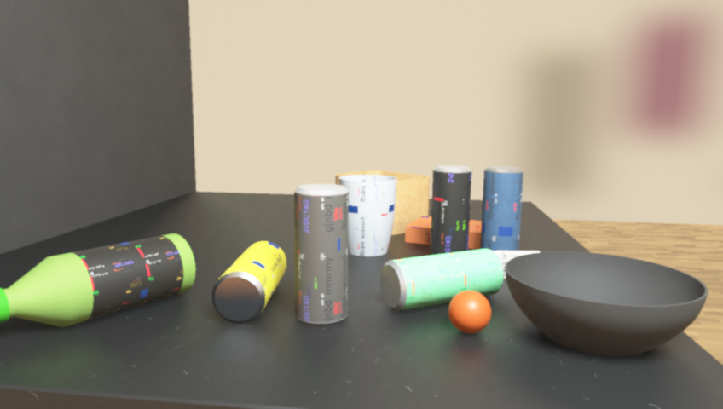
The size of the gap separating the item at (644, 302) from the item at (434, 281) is 3 cm.
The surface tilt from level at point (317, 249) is 90 deg.
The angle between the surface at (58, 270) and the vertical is 45 deg.
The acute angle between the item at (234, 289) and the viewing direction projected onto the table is 1 deg.
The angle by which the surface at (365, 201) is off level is 88 deg.
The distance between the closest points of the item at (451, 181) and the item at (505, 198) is 2 cm.
